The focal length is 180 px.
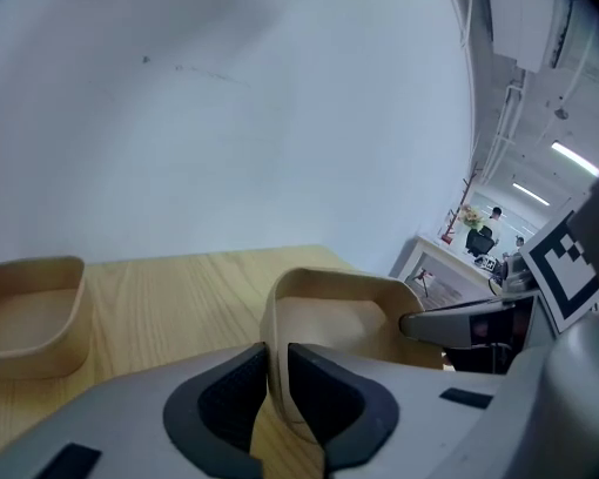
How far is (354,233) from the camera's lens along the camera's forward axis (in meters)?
0.538

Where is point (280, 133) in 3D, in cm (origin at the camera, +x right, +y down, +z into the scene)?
(-2.6, -16.2, 24.8)

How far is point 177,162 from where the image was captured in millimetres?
178

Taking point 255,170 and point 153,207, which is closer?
point 153,207

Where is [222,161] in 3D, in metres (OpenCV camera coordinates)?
(-0.100, -0.106, 0.215)

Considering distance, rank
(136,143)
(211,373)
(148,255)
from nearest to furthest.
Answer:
(211,373), (136,143), (148,255)

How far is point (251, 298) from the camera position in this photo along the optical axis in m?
0.209

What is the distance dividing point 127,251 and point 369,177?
0.534 m

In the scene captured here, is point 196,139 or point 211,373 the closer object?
point 211,373

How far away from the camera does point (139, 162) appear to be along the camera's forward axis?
14.7cm

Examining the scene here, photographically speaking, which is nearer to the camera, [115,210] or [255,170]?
[115,210]

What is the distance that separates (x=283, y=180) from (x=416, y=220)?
1019mm

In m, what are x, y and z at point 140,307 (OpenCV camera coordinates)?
(-0.165, 0.069, 0.134)

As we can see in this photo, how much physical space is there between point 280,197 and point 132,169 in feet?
0.725

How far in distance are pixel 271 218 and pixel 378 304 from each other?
0.218 m

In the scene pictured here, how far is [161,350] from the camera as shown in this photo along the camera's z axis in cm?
10.9

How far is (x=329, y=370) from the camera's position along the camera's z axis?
67 mm

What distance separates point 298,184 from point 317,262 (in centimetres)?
15.5

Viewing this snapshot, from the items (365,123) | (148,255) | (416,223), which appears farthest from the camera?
(416,223)

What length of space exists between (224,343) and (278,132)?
284 millimetres

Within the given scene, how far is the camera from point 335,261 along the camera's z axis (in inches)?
15.34

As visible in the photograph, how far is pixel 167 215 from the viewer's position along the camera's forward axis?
195mm

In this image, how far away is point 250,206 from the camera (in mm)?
274
